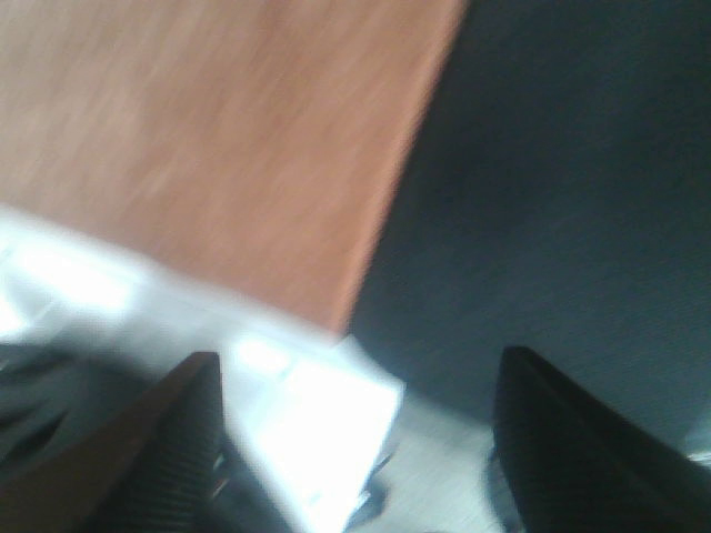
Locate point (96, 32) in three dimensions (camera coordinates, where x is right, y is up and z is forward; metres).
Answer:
(-0.090, 0.075, 0.196)

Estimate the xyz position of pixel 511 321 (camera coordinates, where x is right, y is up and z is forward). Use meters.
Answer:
(0.060, -0.029, 0.215)

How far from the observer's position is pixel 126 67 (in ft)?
0.652

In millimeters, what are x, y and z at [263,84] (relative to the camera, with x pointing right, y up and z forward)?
(-31, 55, 187)

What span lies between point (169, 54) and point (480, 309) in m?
0.145

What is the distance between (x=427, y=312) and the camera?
0.723 ft

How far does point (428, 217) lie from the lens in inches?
7.89

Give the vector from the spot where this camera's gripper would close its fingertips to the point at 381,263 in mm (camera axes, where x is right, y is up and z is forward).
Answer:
(10, 25, 93)

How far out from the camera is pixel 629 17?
15.7 centimetres

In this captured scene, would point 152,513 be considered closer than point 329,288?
Yes

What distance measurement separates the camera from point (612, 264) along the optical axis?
0.195m

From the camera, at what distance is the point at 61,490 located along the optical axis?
0.068 metres

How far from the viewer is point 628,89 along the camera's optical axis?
16.7cm

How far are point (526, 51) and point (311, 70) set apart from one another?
0.219 ft

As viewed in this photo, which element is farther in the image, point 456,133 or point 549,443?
point 456,133

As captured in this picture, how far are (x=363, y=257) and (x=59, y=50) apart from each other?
133mm

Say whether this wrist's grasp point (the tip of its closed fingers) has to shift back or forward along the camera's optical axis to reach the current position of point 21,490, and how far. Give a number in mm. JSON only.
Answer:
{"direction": "back", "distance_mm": 52}

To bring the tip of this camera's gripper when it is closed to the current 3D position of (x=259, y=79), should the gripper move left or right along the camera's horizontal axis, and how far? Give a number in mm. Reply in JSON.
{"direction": "left", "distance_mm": 32}

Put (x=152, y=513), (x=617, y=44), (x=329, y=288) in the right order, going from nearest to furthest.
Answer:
(x=152, y=513), (x=617, y=44), (x=329, y=288)

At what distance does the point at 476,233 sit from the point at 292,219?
0.068m

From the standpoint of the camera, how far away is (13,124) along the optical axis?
0.221 metres

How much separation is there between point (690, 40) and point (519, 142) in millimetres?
53

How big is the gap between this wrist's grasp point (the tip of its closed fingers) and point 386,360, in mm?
117

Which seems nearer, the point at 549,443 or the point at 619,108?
the point at 549,443

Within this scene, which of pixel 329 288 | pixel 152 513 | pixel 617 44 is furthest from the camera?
pixel 329 288

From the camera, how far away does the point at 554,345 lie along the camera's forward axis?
0.709 ft
